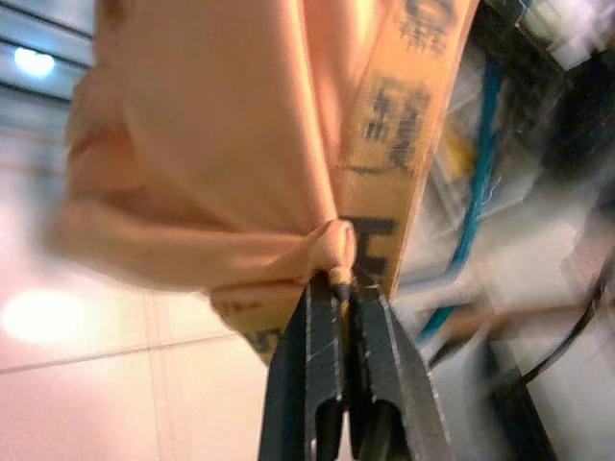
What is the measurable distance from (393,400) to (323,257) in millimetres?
36

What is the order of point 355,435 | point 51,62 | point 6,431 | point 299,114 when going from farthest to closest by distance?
point 51,62 > point 6,431 > point 299,114 > point 355,435

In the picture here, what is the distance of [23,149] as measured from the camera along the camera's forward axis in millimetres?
841

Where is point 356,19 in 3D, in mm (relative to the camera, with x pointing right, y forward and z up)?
(12, 105, 57)

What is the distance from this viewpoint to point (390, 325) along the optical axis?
78 mm

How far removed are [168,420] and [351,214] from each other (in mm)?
884

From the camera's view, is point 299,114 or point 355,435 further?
point 299,114

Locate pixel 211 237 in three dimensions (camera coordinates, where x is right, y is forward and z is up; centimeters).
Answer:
(-3.0, 12.1, -0.3)

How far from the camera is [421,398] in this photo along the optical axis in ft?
0.23

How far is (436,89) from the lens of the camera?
4.14 inches

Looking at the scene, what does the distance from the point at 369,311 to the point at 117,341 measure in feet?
2.85

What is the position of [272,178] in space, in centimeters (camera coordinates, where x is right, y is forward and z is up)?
(-1.0, 10.8, 1.4)

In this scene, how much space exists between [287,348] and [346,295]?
0.02m

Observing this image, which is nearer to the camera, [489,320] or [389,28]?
[389,28]

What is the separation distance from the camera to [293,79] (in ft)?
0.33

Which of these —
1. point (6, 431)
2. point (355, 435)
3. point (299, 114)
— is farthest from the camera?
point (6, 431)

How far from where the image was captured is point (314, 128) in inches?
4.08

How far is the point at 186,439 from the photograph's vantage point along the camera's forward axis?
0.83 metres

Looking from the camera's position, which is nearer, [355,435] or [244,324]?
[355,435]

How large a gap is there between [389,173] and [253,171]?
0.04 meters

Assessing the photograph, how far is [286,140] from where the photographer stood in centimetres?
10.4

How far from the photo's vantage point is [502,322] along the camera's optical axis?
2.932ft

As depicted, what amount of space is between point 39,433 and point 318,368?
2.750ft
